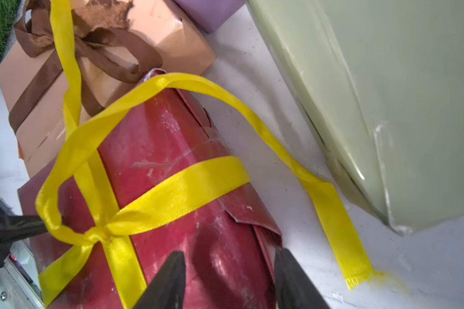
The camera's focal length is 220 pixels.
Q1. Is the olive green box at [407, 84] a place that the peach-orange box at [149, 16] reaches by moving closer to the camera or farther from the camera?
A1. closer

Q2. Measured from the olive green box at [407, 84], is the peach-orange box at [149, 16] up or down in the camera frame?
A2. up

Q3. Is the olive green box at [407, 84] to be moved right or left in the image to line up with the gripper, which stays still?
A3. left

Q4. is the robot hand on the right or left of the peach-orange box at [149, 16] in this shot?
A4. right

